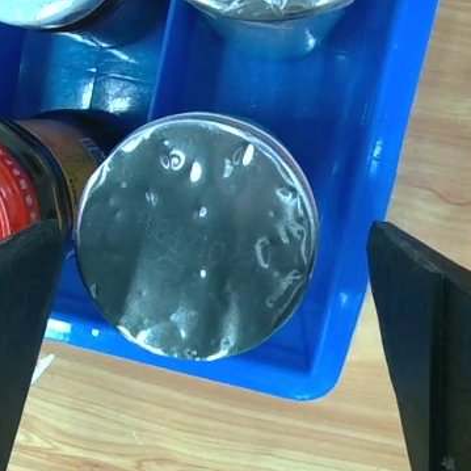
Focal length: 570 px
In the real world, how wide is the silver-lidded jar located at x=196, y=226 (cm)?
approximately 5.6 cm
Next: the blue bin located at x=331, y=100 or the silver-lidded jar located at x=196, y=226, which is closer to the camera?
the silver-lidded jar
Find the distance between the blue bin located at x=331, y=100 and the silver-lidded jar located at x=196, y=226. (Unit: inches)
approximately 6.3 in
